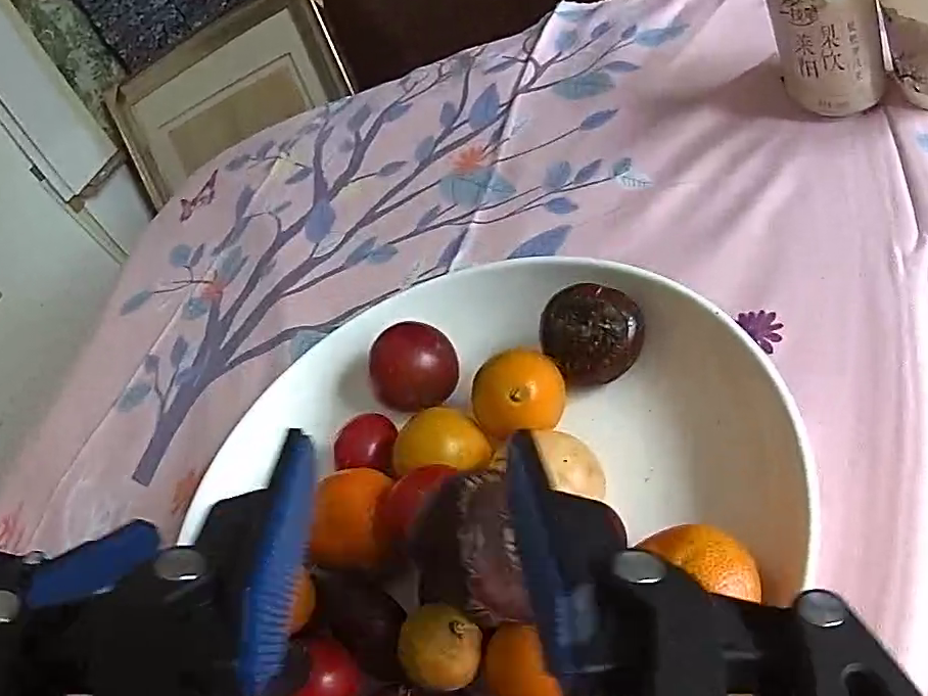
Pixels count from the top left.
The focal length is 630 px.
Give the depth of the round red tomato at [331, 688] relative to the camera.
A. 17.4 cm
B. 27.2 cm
A. 17.4 cm
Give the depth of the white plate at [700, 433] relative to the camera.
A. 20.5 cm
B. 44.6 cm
A. 20.5 cm
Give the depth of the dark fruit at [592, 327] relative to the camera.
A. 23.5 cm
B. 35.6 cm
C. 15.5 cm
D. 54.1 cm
A. 23.5 cm
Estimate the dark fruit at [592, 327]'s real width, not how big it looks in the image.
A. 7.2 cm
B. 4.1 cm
B. 4.1 cm
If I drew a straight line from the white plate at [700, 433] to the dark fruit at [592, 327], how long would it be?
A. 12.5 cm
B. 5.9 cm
B. 5.9 cm
